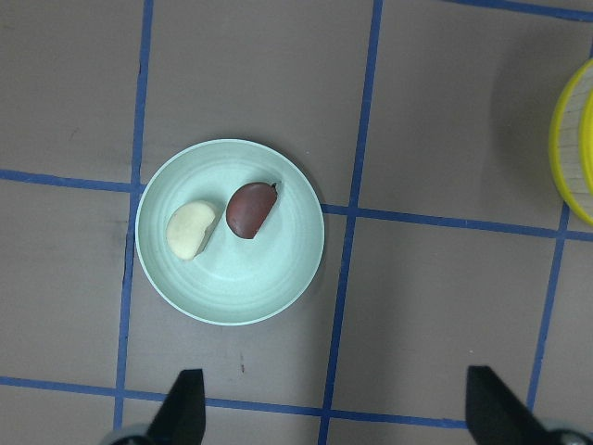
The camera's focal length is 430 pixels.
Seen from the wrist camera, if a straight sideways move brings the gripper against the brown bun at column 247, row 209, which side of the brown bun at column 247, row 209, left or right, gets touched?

right

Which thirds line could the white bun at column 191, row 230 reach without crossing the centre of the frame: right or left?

left

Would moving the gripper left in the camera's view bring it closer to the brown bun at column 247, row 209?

yes

